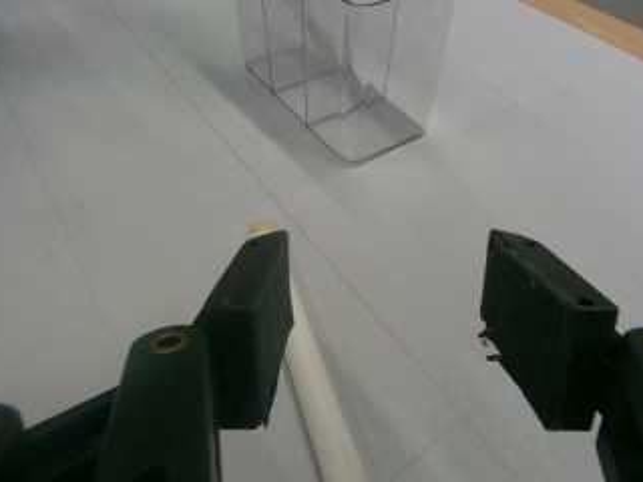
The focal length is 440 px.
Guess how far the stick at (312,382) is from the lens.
I'd estimate 155 millimetres.
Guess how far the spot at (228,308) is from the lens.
I'd estimate 72 millimetres.
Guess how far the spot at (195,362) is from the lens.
I'd estimate 64 millimetres.
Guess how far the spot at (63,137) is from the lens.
I'd estimate 256 millimetres.
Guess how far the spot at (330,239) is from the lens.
I'd estimate 208 millimetres.
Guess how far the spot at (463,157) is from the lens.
I'd estimate 243 millimetres.
